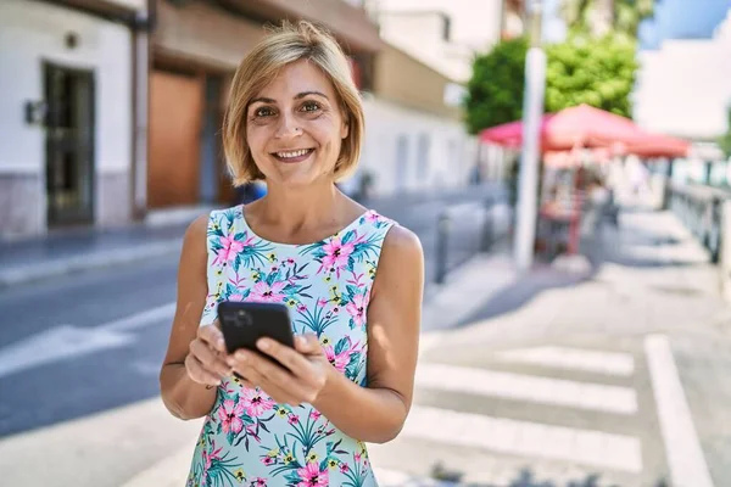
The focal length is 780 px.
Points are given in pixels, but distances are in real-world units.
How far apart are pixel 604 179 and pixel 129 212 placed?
12738 mm

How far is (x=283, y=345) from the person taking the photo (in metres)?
1.34

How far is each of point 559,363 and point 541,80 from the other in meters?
6.23

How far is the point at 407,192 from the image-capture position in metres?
37.1

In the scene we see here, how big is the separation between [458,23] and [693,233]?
3179 cm

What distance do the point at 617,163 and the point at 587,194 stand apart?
20.8 metres

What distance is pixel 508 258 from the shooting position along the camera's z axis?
14.0m

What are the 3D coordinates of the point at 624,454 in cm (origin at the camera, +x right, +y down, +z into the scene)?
(157, 128, 471)

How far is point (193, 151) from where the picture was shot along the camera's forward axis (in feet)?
66.9

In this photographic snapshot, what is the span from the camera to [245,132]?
1.93 m

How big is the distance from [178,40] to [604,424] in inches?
571

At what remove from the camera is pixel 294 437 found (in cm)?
169

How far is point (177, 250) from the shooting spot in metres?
13.0

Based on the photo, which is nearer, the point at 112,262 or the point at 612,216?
the point at 112,262

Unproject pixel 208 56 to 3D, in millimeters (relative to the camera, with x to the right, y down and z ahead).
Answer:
(-3761, -4493, 18641)

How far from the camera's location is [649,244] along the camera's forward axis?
17250 mm

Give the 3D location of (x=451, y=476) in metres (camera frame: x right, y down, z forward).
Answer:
(0.48, 1.30, 4.32)

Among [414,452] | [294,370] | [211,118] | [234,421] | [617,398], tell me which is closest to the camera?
[294,370]

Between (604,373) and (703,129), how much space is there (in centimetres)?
4040

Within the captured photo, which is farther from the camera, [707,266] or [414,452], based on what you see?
[707,266]

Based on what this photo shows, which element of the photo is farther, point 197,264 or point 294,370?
point 197,264

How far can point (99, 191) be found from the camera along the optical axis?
1513 cm

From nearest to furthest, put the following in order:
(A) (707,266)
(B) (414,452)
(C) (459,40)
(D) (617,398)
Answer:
(B) (414,452)
(D) (617,398)
(A) (707,266)
(C) (459,40)
